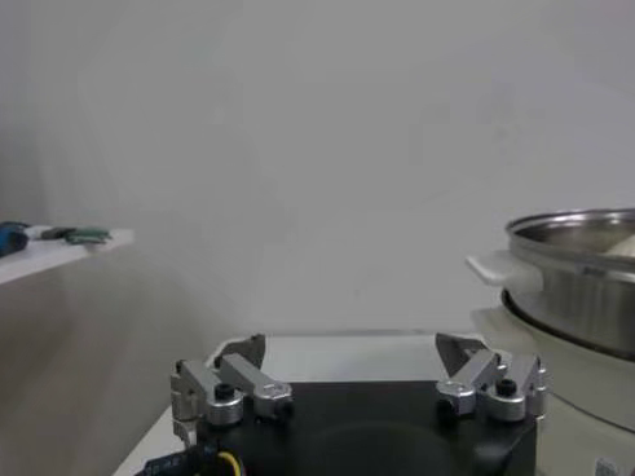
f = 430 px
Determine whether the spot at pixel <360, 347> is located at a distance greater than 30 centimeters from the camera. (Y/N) Y
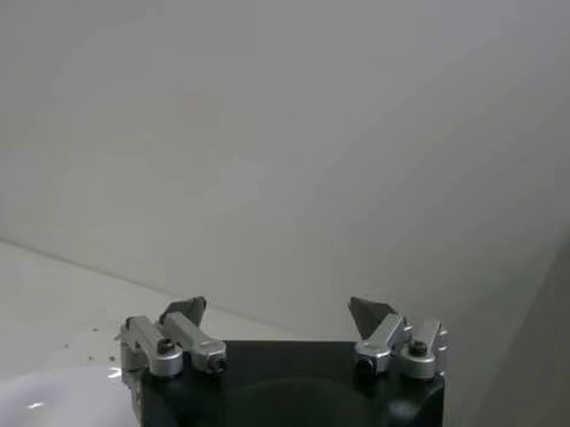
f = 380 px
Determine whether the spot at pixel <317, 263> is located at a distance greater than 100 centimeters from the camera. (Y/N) N
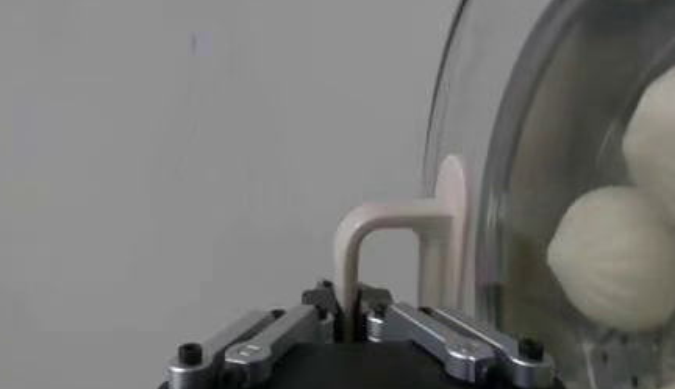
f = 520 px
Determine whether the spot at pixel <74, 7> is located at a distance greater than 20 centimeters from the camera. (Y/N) Y
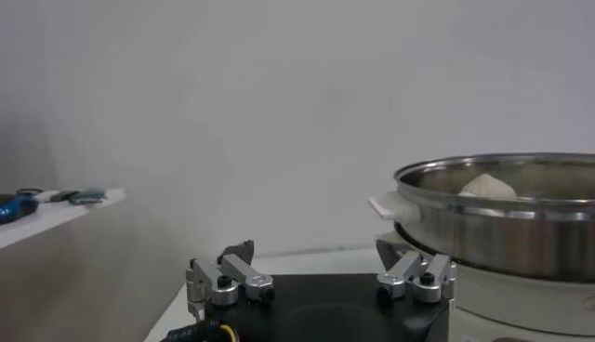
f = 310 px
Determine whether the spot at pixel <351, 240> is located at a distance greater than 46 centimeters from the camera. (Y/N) Y
